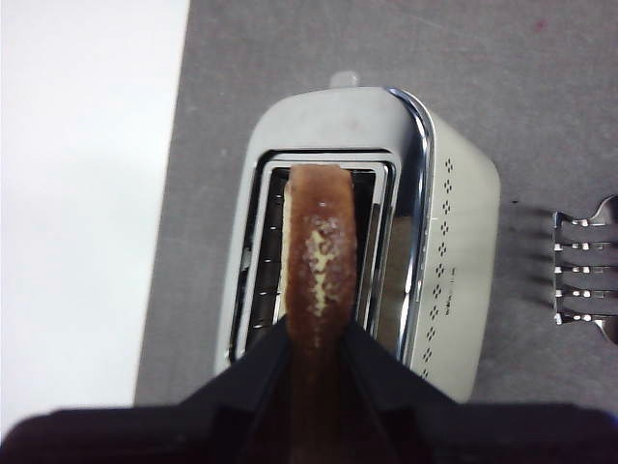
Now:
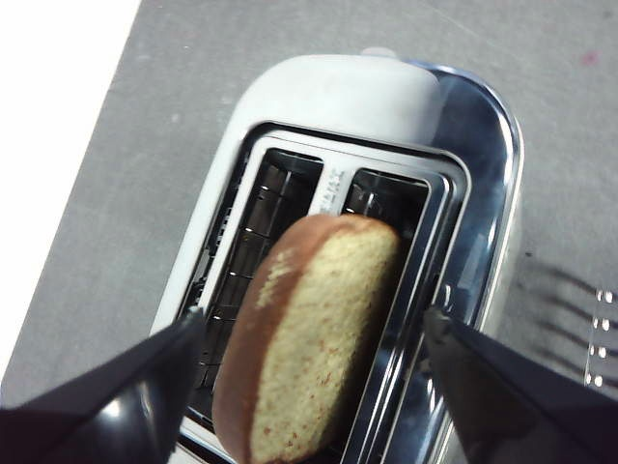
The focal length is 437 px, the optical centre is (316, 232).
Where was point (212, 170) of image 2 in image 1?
[241, 191]
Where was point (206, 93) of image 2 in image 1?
[242, 127]
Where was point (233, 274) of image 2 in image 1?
[268, 261]
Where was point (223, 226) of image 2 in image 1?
[254, 228]
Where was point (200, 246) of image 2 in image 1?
[242, 247]
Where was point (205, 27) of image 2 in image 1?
[232, 74]
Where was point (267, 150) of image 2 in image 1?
[273, 169]
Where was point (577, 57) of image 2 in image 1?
[529, 26]
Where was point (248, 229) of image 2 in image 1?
[273, 227]
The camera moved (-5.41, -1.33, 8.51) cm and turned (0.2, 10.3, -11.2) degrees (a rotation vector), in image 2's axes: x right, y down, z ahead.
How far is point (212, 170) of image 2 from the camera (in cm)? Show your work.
Match in image 1: (241, 191)
Lens distortion: small
Corrected for the turn = (241, 191) rotated by (-0.2, -10.3, 11.2) degrees = (167, 168)
Disparity in x = 167 − 212 = -45 px
Pixels from centre = 167 − 316 = -149 px
Depth = (focal length × move right − pixels from centre × move ahead) ÷ disparity = (437 × (-5.41) − (-149) × 8.51) ÷ (-45) = (-2364.17 − (-1267.99)) ÷ (-45) = -1096.18 ÷ (-45) = 24.4 cm
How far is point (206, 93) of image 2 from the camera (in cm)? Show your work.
Match in image 1: (242, 127)
Lens distortion: small
Corrected for the turn = (242, 127) rotated by (-0.2, -10.3, 11.2) degrees = (182, 103)
Disparity in x = 182 − 206 = -24 px
Pixels from centre = 182 − 316 = -134 px
Depth = (focal length × move right − pixels from centre × move ahead) ÷ disparity = (437 × (-5.41) − (-134) × 8.51) ÷ (-24) = (-2364.17 − (-1140.34)) ÷ (-24) = -1223.83 ÷ (-24) = 51.0 cm
